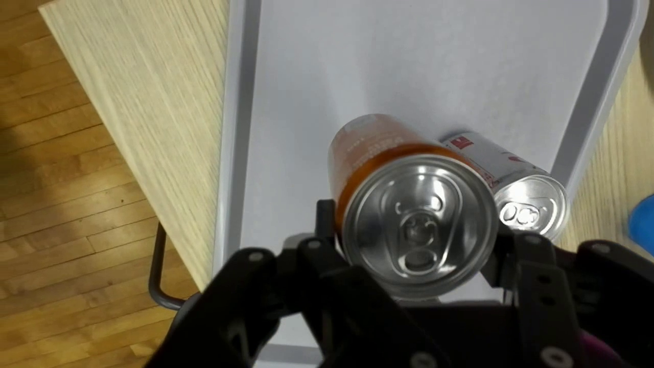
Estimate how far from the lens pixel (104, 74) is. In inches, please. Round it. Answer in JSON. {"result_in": 11}
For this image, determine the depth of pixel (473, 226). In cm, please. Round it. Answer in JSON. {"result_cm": 14}
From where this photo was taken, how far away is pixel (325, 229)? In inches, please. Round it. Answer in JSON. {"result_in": 5}
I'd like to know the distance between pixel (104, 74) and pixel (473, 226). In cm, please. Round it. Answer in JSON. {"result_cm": 29}
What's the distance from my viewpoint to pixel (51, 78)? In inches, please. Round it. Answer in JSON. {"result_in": 38}
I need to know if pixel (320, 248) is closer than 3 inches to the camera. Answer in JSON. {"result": false}
